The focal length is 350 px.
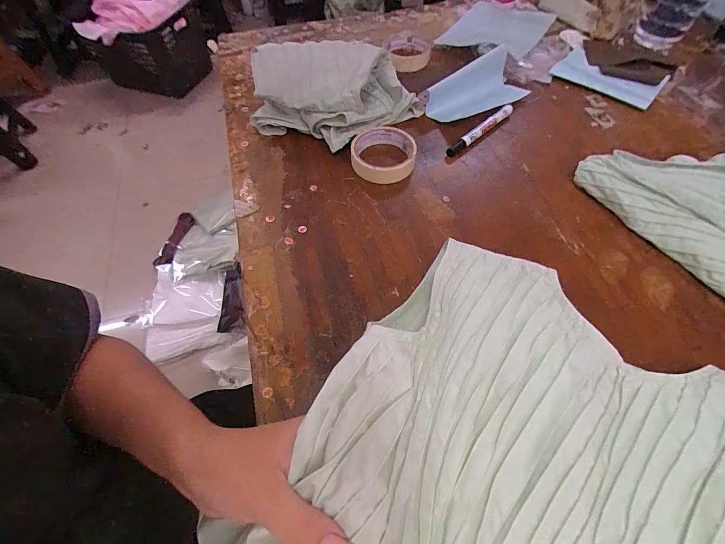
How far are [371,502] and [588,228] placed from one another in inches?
15.89

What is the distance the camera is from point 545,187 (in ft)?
1.518

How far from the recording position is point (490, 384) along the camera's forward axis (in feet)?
1.046

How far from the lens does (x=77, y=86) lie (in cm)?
169.5

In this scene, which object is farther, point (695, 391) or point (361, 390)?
point (695, 391)

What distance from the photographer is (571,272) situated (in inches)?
15.83

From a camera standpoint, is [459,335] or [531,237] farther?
[531,237]

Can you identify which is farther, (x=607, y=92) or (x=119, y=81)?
(x=119, y=81)

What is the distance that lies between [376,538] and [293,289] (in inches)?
9.86

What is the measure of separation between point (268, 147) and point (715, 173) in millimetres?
565

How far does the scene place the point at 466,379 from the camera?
319mm

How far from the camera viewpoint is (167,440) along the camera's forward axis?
236mm

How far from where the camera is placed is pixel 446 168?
18.98 inches

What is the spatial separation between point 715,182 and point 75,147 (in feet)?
7.292

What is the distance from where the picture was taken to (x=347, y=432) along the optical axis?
203mm

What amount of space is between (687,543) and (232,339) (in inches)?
41.95

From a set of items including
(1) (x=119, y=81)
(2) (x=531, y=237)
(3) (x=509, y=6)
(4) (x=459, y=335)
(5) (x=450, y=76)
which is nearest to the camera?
(4) (x=459, y=335)

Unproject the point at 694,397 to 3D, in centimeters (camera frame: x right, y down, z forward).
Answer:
(28.6, 10.8, 29.8)

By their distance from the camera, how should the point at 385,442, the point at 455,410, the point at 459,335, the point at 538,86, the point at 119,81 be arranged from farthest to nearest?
the point at 119,81 > the point at 538,86 > the point at 459,335 > the point at 455,410 > the point at 385,442

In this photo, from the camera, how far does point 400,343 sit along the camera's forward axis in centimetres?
23.9

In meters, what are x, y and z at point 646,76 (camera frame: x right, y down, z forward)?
(0.461, -0.317, 0.562)

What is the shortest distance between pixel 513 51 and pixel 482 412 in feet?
1.868

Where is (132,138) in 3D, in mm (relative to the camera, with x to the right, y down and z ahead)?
(-1102, -641, 1656)
